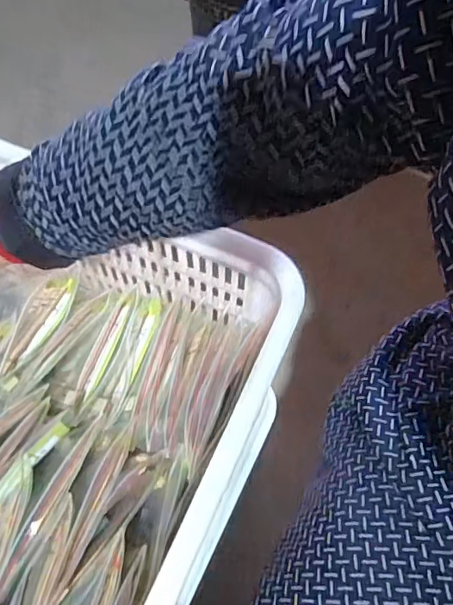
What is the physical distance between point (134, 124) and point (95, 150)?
3.5cm

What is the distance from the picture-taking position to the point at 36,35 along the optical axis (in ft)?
5.075

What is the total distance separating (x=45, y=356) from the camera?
1.851ft

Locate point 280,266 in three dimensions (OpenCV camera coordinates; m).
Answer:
(0.045, -0.031, 0.422)

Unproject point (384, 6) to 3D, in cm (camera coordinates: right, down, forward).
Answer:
(6.7, -12.4, 20.8)

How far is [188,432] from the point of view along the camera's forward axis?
46.9 cm

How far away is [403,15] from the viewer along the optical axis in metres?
0.195

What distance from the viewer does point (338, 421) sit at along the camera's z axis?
49.8cm

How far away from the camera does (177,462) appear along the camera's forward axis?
0.461 metres

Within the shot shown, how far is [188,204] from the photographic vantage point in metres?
0.348

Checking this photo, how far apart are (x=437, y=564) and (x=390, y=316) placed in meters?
0.602

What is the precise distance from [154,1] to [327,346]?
120.2cm

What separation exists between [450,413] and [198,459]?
205 mm

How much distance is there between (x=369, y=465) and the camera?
43.0 cm

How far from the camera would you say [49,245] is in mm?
398

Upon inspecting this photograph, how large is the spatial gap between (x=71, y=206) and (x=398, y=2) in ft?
0.830

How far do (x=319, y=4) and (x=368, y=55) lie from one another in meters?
0.042

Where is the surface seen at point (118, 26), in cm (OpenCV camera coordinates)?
(-32.4, -84.5, 154.3)
